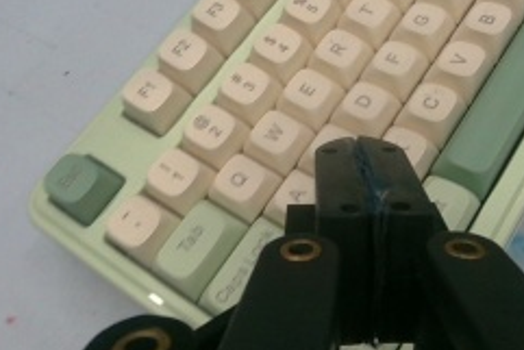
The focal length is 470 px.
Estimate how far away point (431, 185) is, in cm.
13.7
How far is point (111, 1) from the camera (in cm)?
23.6
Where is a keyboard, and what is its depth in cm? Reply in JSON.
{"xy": [425, 48], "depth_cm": 15.8}
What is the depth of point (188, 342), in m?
0.063
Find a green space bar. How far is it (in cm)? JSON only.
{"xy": [494, 122], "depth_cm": 14.3}
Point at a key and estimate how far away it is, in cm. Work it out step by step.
Location: (244, 183)
Edge pixels: (219, 171), (266, 202)
Apparent span = √((266 − 219)² + (202 − 171)²) = 56 px
Real span ≈ 1.8 cm
Depth = focal length × real span / apparent span = 470 × 1.8 / 56 = 15.1 cm
